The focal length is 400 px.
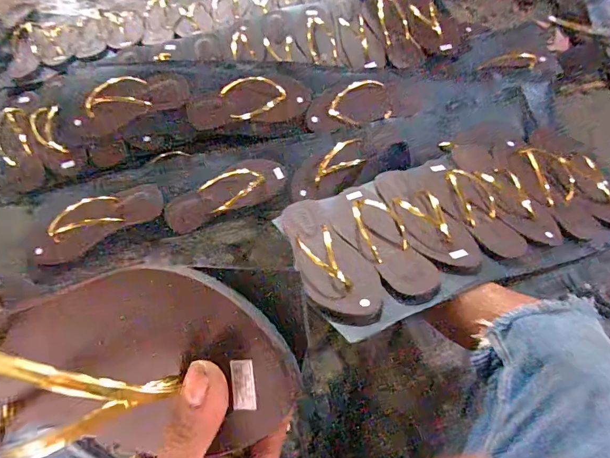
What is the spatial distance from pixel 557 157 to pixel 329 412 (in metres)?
0.60

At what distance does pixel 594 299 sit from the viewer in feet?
2.17

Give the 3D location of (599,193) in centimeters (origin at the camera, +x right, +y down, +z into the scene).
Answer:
(51.6, -6.2, 66.4)

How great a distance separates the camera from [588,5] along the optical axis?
0.94 metres

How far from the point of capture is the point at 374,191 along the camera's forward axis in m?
0.69

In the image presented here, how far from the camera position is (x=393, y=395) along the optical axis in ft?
1.51

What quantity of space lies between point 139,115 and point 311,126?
36.2 centimetres

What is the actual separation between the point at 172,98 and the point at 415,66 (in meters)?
0.53

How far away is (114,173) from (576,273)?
0.91 metres

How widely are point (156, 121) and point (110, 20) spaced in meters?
0.38

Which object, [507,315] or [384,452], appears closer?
[384,452]

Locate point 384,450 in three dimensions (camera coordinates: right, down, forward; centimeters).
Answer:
(8.6, 23.9, 42.7)

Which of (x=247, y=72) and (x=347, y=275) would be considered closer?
(x=347, y=275)

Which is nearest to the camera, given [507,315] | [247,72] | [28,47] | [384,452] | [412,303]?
[384,452]

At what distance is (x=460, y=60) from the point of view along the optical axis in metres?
0.86

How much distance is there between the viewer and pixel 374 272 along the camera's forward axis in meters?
0.56

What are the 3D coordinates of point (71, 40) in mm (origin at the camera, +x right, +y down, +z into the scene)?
(-565, -458, 1018)

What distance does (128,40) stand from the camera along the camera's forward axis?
3.220ft

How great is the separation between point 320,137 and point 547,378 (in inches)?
23.24

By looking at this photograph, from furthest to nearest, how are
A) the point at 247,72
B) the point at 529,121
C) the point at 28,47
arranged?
the point at 28,47
the point at 247,72
the point at 529,121

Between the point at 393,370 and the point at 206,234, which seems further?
the point at 206,234

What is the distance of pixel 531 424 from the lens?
15.87 inches

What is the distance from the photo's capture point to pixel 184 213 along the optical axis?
80.5 centimetres
